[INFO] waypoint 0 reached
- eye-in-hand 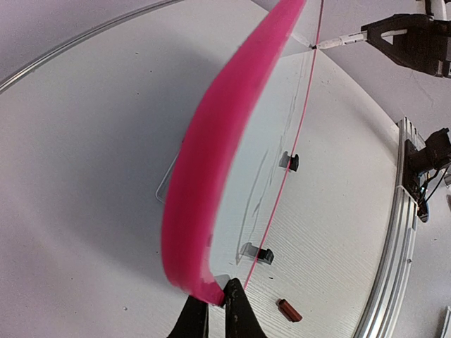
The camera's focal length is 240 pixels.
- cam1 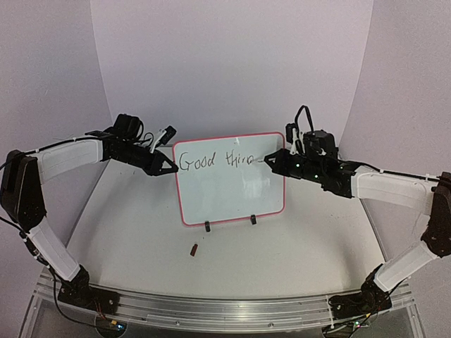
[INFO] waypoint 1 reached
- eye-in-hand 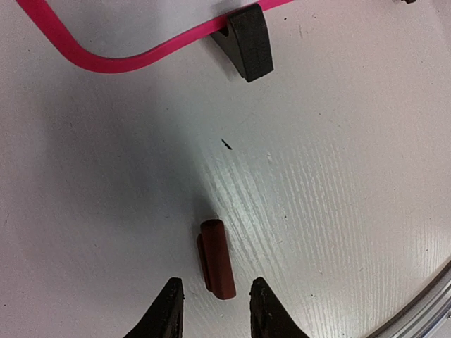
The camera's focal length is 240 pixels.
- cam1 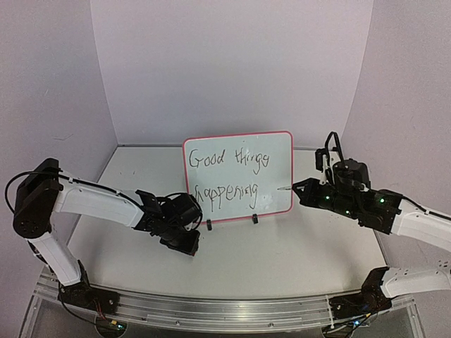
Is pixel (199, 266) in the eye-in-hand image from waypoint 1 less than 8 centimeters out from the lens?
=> Nope.
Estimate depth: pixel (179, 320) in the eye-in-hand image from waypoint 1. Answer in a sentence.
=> The estimated depth of pixel (179, 320) in the eye-in-hand image from waypoint 1 from the camera is 8.2 centimeters.
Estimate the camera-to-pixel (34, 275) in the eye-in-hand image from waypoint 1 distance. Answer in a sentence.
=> Relative to the camera, pixel (34, 275) in the eye-in-hand image from waypoint 1 sits at a depth of 10.0 centimeters.
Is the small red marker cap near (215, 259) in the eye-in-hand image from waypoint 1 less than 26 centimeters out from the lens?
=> Yep.
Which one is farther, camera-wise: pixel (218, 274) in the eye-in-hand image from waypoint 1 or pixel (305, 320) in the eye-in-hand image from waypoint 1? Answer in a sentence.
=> Depth comparison of pixel (218, 274) in the eye-in-hand image from waypoint 1 and pixel (305, 320) in the eye-in-hand image from waypoint 1: the farther is pixel (305, 320) in the eye-in-hand image from waypoint 1.
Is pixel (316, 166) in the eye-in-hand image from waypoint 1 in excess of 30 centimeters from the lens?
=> Nope.
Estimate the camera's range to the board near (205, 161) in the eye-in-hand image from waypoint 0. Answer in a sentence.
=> The z-distance from the camera to the board near (205, 161) in the eye-in-hand image from waypoint 0 is 5.8 centimeters.
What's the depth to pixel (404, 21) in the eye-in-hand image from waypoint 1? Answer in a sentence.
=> The distance from the camera to pixel (404, 21) in the eye-in-hand image from waypoint 1 is 12.4 centimeters.
